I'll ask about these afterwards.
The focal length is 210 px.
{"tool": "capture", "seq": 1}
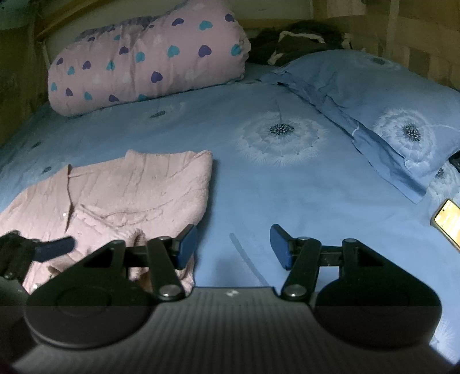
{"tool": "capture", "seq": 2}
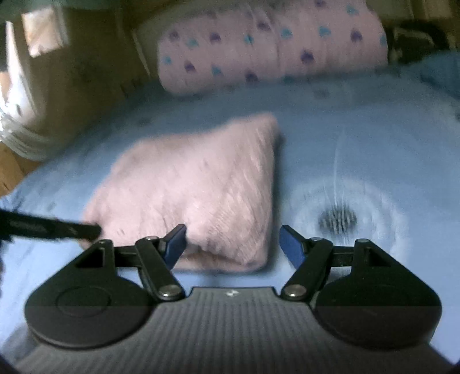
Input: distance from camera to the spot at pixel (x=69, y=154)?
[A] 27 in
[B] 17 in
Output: [A]
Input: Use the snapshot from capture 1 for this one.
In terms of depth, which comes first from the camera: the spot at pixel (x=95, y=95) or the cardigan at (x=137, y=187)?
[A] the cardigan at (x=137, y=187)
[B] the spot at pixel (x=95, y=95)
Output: [A]
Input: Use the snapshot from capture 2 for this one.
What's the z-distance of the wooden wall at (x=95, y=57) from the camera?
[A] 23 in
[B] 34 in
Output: [B]
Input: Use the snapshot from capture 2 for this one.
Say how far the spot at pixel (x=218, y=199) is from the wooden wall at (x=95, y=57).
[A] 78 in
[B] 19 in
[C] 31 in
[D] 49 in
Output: [D]
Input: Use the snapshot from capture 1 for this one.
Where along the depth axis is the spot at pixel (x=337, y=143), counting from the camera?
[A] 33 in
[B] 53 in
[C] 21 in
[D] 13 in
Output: [D]
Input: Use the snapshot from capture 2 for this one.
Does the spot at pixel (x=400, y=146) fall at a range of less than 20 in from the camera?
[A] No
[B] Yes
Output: [B]
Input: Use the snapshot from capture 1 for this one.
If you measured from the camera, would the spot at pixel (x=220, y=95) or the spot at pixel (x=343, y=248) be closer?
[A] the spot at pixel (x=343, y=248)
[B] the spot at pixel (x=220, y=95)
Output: [A]
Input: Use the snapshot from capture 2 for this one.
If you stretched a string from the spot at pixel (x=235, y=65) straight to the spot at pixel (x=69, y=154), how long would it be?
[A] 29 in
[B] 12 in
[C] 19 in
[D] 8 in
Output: [A]
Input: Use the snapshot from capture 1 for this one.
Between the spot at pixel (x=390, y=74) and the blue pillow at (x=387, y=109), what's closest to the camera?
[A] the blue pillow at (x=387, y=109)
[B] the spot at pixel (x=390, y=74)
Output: [A]
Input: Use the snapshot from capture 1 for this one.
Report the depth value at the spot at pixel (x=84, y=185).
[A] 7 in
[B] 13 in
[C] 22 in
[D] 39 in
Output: [B]
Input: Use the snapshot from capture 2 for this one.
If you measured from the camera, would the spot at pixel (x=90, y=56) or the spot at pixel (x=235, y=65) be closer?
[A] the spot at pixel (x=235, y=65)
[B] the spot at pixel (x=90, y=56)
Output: [A]
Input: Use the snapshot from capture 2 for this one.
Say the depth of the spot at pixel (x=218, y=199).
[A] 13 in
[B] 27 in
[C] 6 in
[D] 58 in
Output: [C]
